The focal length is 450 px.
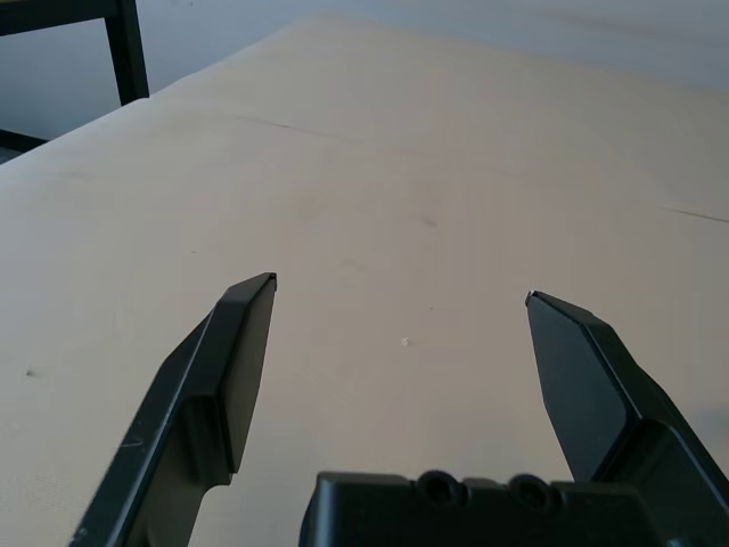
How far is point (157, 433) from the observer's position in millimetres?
69

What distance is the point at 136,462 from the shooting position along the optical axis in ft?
0.213

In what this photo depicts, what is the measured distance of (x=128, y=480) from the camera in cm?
6.2

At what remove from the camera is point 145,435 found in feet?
0.226

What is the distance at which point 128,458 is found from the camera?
6.5 cm

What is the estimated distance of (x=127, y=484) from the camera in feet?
0.202

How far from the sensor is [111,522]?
0.057 meters
